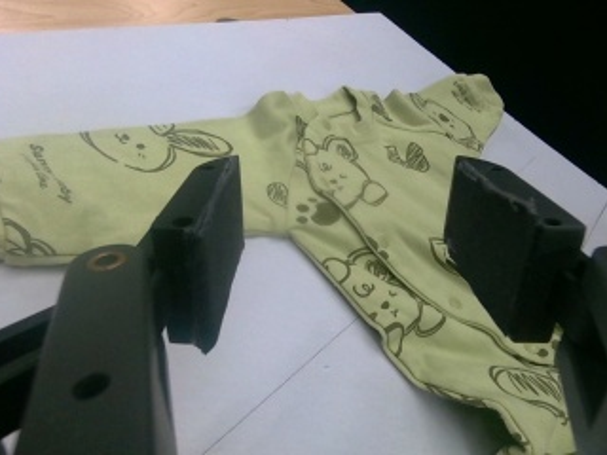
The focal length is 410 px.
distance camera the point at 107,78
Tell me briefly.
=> Its depth is about 29.6 cm.
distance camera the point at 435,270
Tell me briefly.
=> Its depth is about 28.5 cm.
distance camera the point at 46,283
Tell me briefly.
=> Its depth is about 19.3 cm.
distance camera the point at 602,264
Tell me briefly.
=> Its depth is about 7.3 cm.
